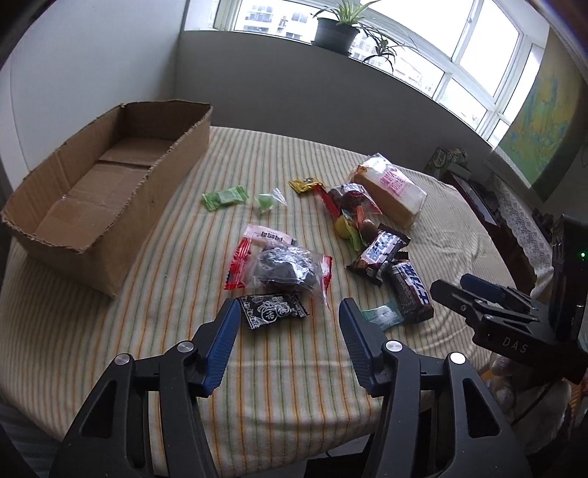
How do the surface at (117, 188) and the surface at (152, 317) compare, which is closer to the camera?
Going with the surface at (152, 317).

Does the camera see the surface at (243, 79) from a shorter distance than the surface at (337, 325)? Answer yes or no.
no

Which is nearer in depth, the surface at (286, 395) or the surface at (261, 100)?
It's the surface at (286, 395).

Based on this photo, what's the distance between the surface at (337, 325) and the surface at (286, 395)? No need to be exact.
Around 71 mm.

how far the surface at (343, 218) from the surface at (261, 100)
No need to be exact.
It comes to 627 mm.

How far back from the lens is the surface at (343, 218)? No need to be exact.
It's roughly 230 mm from the lens.

